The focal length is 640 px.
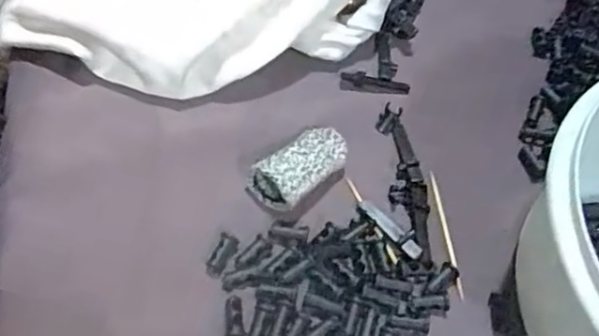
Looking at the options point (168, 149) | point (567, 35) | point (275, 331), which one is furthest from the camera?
point (567, 35)

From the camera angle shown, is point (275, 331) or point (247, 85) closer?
point (275, 331)

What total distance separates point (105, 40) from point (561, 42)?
23.4 centimetres

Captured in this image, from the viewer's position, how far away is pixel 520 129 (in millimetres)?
311

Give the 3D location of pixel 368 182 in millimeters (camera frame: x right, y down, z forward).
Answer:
(32, 7, 295)

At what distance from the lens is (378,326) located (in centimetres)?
25.4

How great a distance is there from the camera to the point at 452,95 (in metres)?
0.320

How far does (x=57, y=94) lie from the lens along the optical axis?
0.309 m

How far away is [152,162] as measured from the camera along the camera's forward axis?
0.956 ft

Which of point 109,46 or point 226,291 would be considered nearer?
point 226,291

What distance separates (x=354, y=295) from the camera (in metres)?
0.258

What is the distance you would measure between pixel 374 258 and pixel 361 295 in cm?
1.8

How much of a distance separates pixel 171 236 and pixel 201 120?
0.062m

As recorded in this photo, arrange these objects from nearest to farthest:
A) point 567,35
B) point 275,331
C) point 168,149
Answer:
point 275,331, point 168,149, point 567,35

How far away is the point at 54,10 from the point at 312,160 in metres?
0.145

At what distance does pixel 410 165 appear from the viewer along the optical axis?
29.2 centimetres

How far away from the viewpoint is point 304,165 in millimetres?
278

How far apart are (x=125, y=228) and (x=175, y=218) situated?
0.021 metres

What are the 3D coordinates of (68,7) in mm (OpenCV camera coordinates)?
(-111, -77, 304)

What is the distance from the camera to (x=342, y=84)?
32.3 cm

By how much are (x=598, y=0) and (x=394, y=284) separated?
0.690ft

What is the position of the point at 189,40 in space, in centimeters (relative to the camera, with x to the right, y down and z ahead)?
(-5.1, -5.9, 29.2)

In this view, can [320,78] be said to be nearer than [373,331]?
No
